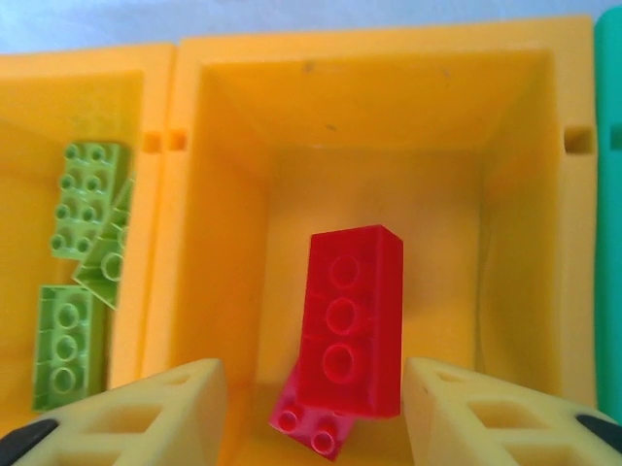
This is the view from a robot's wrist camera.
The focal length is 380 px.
Is the surface at <48, 203> further away from the camera than the surface at <327, 260>? Answer: Yes
Could you estimate how far the surface at <361, 282> is from the camera? Answer: 13.3 cm
please estimate depth for the surface at <201, 311> Answer: 12.8 cm
Calculate the distance from the surface at <239, 49> to the surface at <380, 438>. Answer: 16.6 cm
Along the camera's optical axis, how much farther is the surface at <25, 104> than the surface at <239, 49>? Answer: 4.3 cm
Checking: how far is the surface at <380, 438> from my camera right now? Answer: 16.9 cm
If you stretched a string from the surface at <327, 260> straight to the surface at <25, 104>, how long would it be? Answer: 14.4 cm
